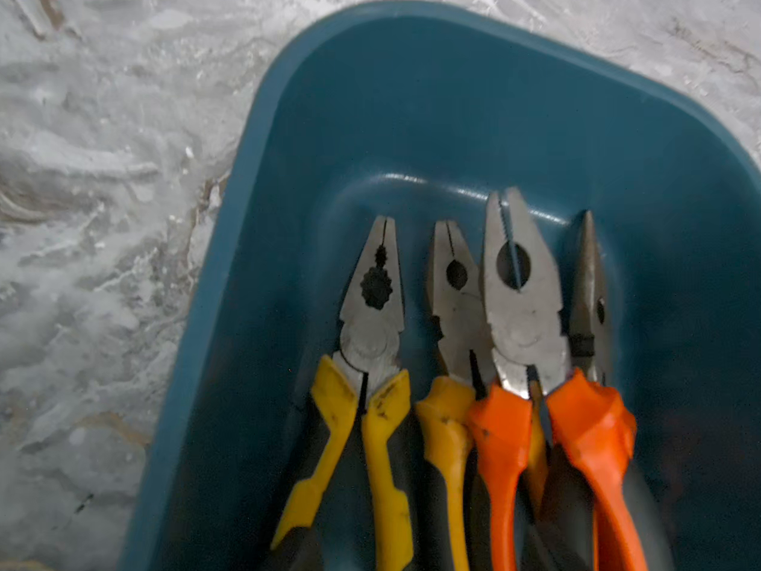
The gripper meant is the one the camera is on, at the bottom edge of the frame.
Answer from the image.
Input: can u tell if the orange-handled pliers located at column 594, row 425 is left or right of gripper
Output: right
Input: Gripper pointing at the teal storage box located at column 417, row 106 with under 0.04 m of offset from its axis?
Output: no
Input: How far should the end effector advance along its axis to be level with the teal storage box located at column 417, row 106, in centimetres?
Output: roughly 9.5 cm
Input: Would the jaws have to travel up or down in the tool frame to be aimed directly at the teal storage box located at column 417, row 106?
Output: up
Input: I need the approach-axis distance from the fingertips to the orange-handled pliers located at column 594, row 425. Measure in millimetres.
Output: roughly 25 mm
